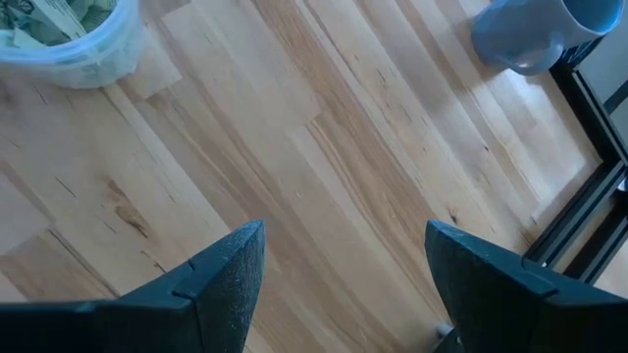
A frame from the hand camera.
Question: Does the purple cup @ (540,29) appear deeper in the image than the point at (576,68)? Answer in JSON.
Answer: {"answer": false}

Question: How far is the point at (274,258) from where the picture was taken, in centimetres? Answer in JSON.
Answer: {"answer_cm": 27.0}

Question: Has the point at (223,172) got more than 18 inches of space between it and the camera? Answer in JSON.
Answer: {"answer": false}

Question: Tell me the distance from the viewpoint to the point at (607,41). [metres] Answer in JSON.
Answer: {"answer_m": 0.417}

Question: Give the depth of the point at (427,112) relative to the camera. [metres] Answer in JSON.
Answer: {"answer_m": 0.331}

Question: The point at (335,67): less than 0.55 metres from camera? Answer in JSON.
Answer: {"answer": true}

